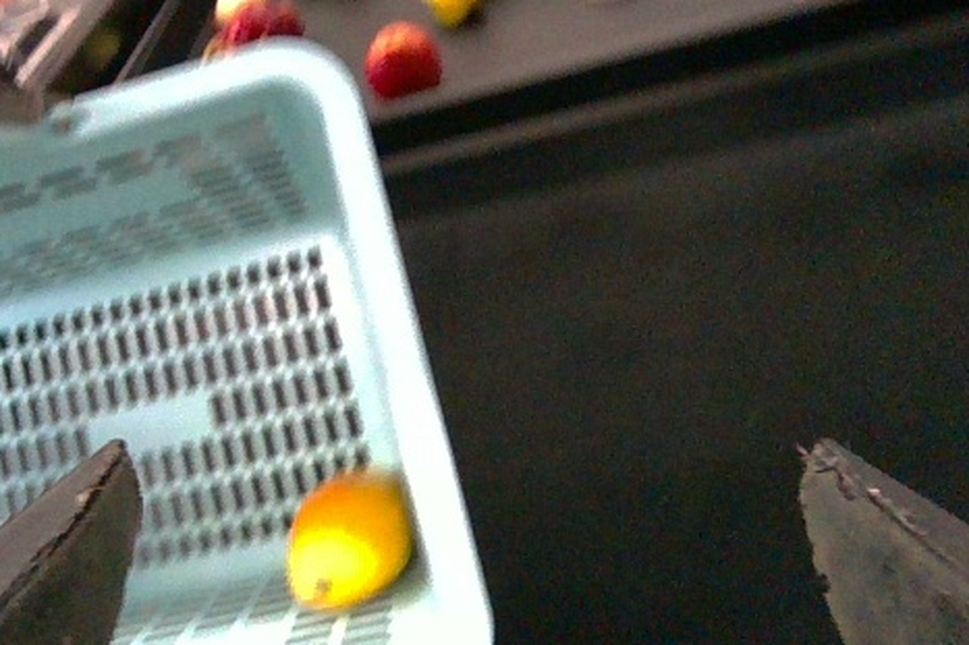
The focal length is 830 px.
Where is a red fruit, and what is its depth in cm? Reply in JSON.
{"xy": [405, 63], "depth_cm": 97.8}
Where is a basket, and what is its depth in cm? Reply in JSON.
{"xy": [160, 266], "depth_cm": 54.2}
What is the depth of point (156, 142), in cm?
38.8
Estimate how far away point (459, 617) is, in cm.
31.8
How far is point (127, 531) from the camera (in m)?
0.097
